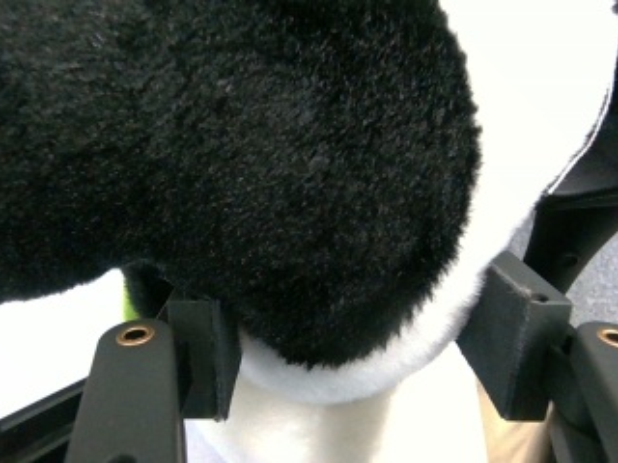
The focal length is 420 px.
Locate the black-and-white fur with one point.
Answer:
[221,164]

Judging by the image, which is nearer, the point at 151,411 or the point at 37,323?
the point at 151,411

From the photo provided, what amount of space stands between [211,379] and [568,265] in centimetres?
46.1

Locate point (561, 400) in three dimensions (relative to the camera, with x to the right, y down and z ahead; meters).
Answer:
(0.042, 0.028, 0.068)

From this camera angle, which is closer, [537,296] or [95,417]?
[95,417]

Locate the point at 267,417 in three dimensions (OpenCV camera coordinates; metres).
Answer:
(-0.010, 0.045, 0.102)

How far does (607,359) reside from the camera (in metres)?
0.060

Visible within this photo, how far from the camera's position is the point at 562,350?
7.1 centimetres

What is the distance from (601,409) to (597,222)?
15.50 inches

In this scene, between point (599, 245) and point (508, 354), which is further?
point (599, 245)

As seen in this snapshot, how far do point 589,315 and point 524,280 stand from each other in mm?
1209

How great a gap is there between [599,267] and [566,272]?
2.903ft

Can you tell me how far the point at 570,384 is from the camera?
66 millimetres

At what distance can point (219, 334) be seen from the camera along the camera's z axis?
0.075 metres

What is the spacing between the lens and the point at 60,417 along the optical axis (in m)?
0.065

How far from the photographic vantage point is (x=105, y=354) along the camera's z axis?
6.4cm

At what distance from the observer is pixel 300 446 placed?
10.7 cm

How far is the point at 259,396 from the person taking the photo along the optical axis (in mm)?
98
